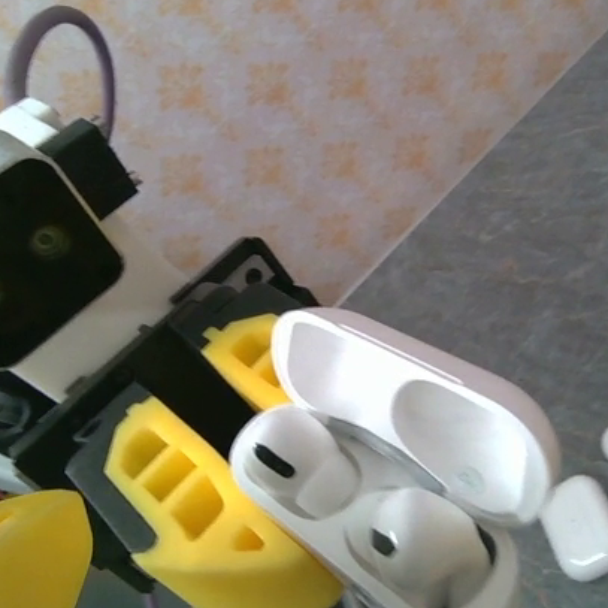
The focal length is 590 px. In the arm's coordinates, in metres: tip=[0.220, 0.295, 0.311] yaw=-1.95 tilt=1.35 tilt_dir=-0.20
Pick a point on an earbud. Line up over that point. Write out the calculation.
Earbud: at (427, 550)
Going straight down, the gripper lands at: (378, 518)
Gap right in the picture ≈ 0.007 m
Gap up in the picture ≈ -0.006 m
Picture right, in the arm's axes = (cos(yaw), sin(yaw)) = (cos(-1.95), sin(-1.95)) = (-0.370, -0.929)
Picture up, in the arm's axes = (-sin(yaw), cos(yaw)) = (0.929, -0.370)
Move = gap right × picture right + gap up × picture up = 0.007 × (-0.370, -0.929) + (-0.006) × (0.929, -0.370) = (-0.008, -0.004) m
New position = tip + move = (0.220, 0.295) + (-0.008, -0.004) = (0.212, 0.291) m
Distance to move = √((-0.008)² + (-0.004)²) = 0.009 m
Lined up before moving (within 0.02 m)? 0.009 < 0.02, so yes
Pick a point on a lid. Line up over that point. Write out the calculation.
Lid: at (462, 422)
Going straight down, the gripper lands at: (378, 518)
Gap right in the picture ≈ 0.018 m
Gap up in the picture ≈ 0.011 m
Picture right, in the arm's axes = (cos(yaw), sin(yaw)) = (cos(-1.95), sin(-1.95)) = (-0.370, -0.929)
Picture up, in the arm's axes = (-sin(yaw), cos(yaw)) = (0.929, -0.370)
Move = gap right × picture right + gap up × picture up = 0.018 × (-0.370, -0.929) + 0.011 × (0.929, -0.370) = (0.004, -0.021) m
New position = tip + move = (0.220, 0.295) + (0.004, -0.021) = (0.224, 0.274) m
Distance to move = √(0.004² + (-0.021)²) = 0.021 m
Lined up before moving (within 0.02 m)? 0.021 ≥ 0.02, so no
